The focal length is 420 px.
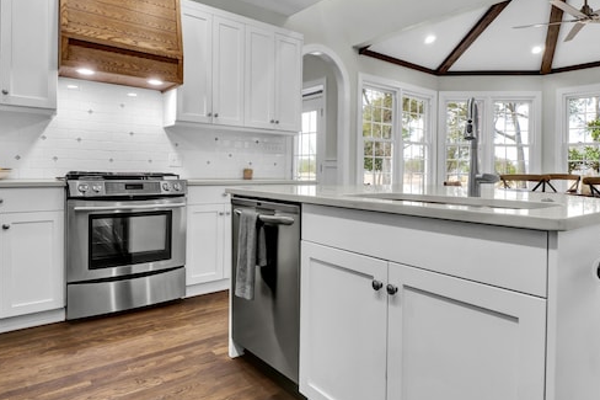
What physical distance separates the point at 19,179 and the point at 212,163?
59.2 inches

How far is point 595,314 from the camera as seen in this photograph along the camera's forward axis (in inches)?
43.4

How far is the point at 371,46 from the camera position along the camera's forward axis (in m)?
5.42

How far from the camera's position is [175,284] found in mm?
3228

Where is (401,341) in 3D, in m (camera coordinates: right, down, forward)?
(0.31, 0.43, 1.29)

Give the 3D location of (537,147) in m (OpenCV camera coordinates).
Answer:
(3.79, -0.84, 6.39)

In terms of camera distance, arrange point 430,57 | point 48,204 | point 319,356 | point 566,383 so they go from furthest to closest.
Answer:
point 430,57, point 48,204, point 319,356, point 566,383

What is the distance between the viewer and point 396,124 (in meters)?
6.03

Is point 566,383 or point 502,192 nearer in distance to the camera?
point 566,383

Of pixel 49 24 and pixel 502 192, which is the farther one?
pixel 49 24

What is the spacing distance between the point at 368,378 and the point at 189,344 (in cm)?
140

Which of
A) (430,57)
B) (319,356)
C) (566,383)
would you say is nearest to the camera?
(566,383)

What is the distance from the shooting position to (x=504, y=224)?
3.25 ft

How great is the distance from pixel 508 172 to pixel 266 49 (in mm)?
4727

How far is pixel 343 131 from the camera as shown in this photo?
16.6 feet

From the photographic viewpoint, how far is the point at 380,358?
1.37 metres

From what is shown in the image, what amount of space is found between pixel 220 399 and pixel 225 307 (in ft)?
4.28

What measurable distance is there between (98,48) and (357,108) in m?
3.09

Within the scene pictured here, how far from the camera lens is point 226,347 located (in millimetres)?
2436

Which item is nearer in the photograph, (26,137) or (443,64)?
(26,137)

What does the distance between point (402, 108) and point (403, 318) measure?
5.27 metres

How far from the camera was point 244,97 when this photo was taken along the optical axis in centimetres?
379

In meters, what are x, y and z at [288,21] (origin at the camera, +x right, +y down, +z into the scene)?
(-0.12, -1.92, 4.39)
